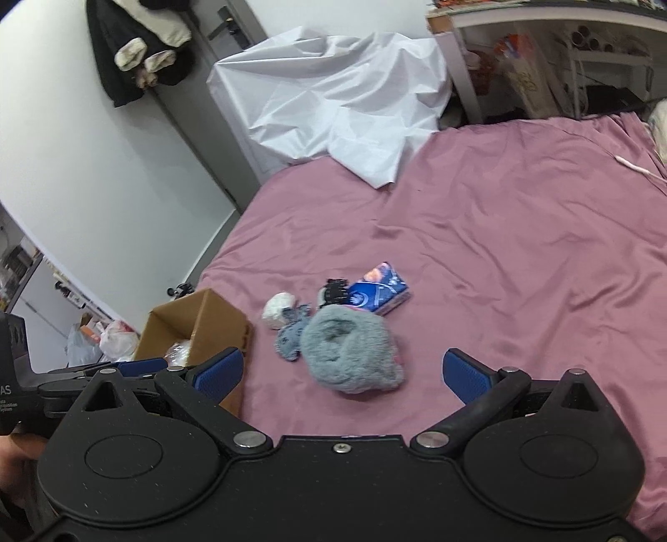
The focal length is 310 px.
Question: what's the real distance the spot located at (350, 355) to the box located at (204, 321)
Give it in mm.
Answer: 196 millimeters

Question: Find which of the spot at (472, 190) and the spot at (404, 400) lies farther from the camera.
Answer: the spot at (472, 190)

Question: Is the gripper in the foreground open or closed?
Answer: Open

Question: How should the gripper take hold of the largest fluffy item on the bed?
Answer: Gently squeeze its soft sides

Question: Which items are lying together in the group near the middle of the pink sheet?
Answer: Fluffy grey-blue items, a small white item, a black item and a blue packet

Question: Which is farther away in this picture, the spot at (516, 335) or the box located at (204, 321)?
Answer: the box located at (204, 321)

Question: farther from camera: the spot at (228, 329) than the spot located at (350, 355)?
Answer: yep

